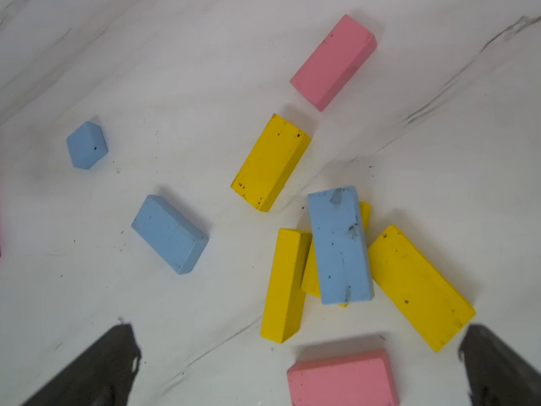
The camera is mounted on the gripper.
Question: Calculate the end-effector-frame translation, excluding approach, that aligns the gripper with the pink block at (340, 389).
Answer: To line the gripper up with the pink block at (340, 389), it should move 2.5 centimetres right and 11.1 centimetres down.

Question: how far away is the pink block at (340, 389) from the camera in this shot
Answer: The distance from the camera to the pink block at (340, 389) comes out to 19.5 centimetres.

